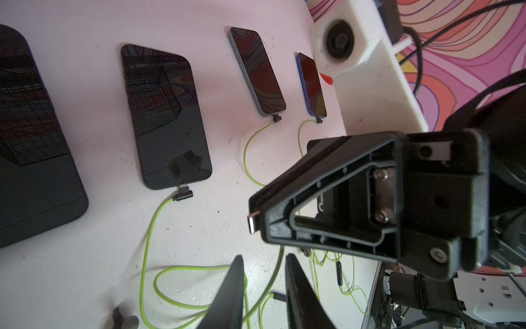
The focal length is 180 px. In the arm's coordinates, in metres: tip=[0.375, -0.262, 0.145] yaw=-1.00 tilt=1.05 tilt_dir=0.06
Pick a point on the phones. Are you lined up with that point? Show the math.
Phones: at (167, 120)
Where the gripper would land if lowered vertically: (181, 253)
Error right in the picture ≈ -0.039 m
Error up in the picture ≈ 0.127 m
Picture right, in the arm's axes = (cos(yaw), sin(yaw)) = (cos(-1.00), sin(-1.00)) = (0.540, -0.841)
Picture up, in the arm's axes = (-sin(yaw), cos(yaw)) = (0.841, 0.540)
Move = error right * picture right + error up * picture up = -0.039 * (0.540, -0.841) + 0.127 * (0.841, 0.540) = (0.086, 0.101) m
Target = tip + move = (0.375, -0.262) + (0.086, 0.101) = (0.461, -0.161) m
Distance to move = sqrt(0.086^2 + 0.101^2) = 0.133 m
Lined up (within 0.02 m)? 0.133 >= 0.02, so no
